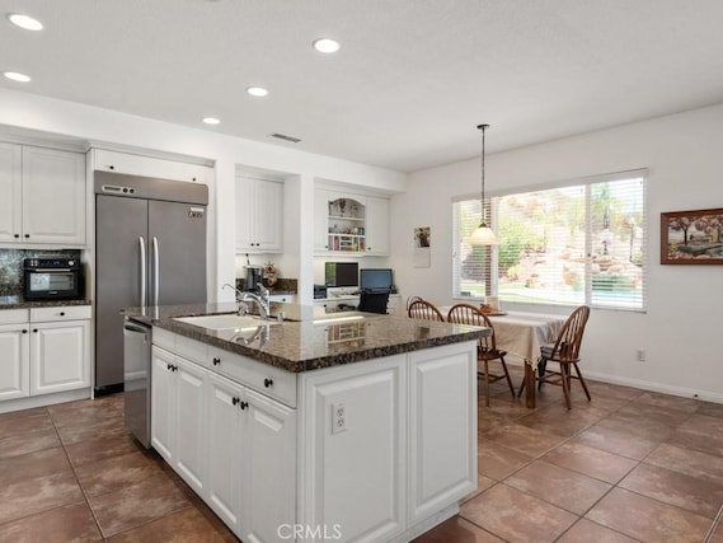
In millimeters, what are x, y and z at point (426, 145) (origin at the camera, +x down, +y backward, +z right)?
(-1451, -5075, 750)

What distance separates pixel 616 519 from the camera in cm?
206

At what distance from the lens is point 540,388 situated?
428 centimetres

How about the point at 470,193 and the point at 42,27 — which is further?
the point at 470,193

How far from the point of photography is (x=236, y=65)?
3050 millimetres

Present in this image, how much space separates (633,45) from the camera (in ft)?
8.98

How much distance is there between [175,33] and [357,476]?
8.63 ft

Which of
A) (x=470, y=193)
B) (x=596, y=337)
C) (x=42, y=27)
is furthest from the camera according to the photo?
(x=470, y=193)

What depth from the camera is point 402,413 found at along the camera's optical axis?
5.84 feet

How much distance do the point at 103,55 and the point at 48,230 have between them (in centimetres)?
180

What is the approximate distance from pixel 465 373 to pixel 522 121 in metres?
3.06

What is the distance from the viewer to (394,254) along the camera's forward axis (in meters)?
6.78

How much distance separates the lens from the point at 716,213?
3.78 metres

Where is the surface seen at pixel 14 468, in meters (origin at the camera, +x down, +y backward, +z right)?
(1.15, -2.60, -2.03)

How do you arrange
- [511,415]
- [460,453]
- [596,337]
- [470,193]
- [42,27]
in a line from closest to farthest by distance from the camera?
[460,453] → [42,27] → [511,415] → [596,337] → [470,193]

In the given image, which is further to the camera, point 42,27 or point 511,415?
point 511,415

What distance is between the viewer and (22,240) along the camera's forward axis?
3796mm

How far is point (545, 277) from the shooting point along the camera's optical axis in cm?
503

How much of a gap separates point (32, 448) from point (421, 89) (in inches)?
146

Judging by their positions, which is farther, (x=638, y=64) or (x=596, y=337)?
(x=596, y=337)

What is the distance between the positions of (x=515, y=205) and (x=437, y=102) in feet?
6.91

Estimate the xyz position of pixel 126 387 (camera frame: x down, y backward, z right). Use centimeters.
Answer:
(78, -297, -157)

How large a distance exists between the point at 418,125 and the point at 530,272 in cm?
220
